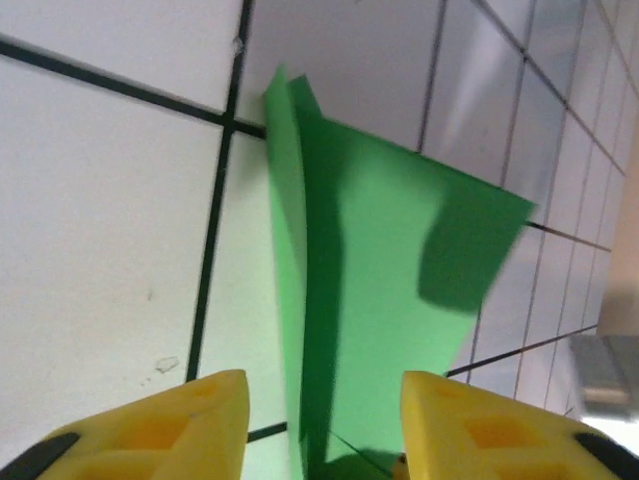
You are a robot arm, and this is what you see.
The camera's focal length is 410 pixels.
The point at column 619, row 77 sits 17.4in from the camera.
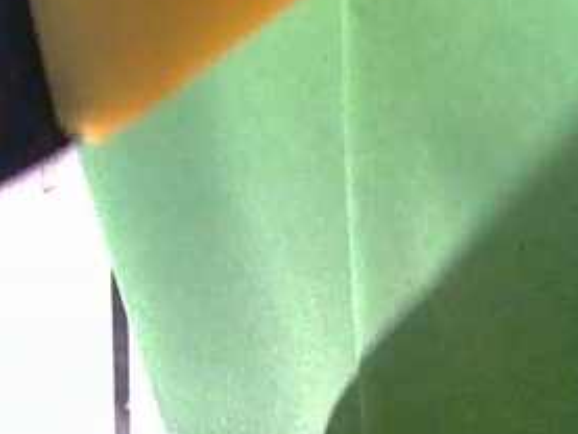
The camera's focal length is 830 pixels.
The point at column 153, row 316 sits 4.3in from the camera.
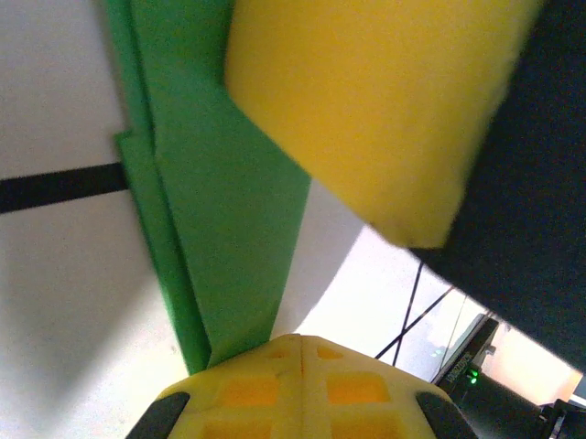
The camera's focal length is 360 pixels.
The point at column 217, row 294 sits 2.7in from the camera.
